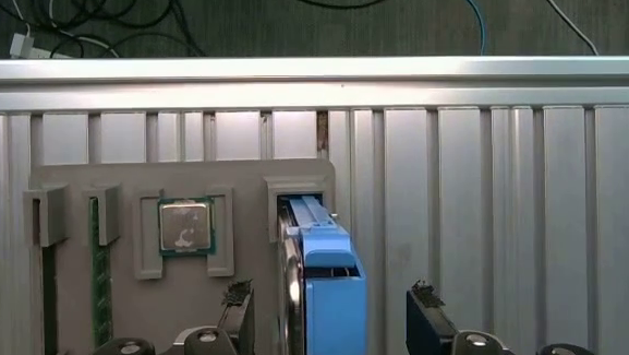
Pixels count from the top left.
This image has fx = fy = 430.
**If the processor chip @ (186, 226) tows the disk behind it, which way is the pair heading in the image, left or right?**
Left

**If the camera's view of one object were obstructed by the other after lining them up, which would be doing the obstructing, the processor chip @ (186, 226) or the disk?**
The disk

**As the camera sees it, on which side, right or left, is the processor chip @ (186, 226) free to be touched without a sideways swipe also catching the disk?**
Left

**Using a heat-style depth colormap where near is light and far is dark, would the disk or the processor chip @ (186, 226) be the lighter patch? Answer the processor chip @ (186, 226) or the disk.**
The disk

